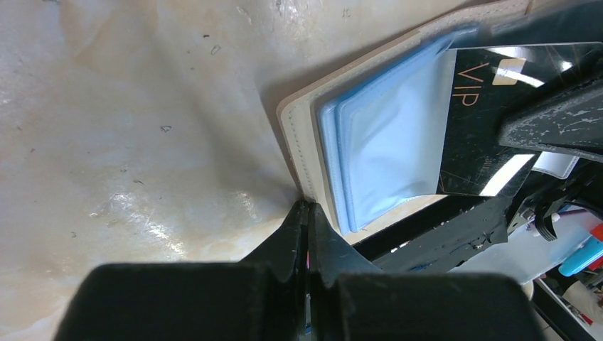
- For the spot at pixel (402, 227) and the black credit card @ (483, 121), whose distance to the camera is larger?
- the spot at pixel (402, 227)
- For the spot at pixel (463, 59) and the blue pocket @ (387, 149), whose distance to the camera is larger?
- the blue pocket @ (387, 149)
- For the spot at pixel (156, 258) and the spot at pixel (286, 124), whose distance to the camera is larger?
- the spot at pixel (156, 258)
